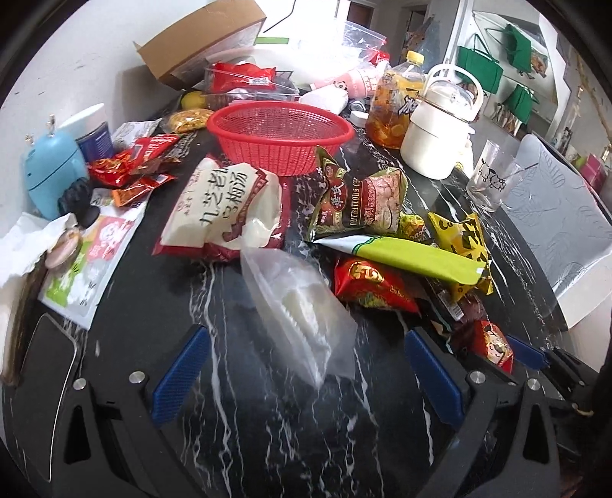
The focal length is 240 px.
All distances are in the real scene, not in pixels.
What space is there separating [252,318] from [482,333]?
16.7 centimetres

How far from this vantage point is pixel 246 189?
164mm

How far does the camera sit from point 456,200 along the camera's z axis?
310mm

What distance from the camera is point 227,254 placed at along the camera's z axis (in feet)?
0.559

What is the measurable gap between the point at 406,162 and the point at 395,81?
0.479 feet

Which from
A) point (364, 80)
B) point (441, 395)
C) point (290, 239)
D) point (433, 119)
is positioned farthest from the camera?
point (364, 80)

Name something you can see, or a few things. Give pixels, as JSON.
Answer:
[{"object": "clear bag", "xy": [302, 318]}, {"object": "red mesh basket", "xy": [279, 134]}]

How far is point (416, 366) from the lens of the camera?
0.303ft

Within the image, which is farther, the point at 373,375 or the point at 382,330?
the point at 382,330

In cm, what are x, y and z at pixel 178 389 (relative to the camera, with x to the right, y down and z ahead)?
(-4.8, 5.0, 7.1)

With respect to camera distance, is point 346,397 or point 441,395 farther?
point 346,397

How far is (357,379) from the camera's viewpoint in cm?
13.6

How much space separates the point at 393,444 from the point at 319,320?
0.335ft

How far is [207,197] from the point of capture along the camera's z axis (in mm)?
149

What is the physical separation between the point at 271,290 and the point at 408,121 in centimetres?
39.0

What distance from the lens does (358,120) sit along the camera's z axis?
0.424 m

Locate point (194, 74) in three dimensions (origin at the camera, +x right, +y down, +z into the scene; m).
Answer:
(-0.261, -0.439, 0.383)

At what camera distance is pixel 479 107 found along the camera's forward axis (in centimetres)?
22.9
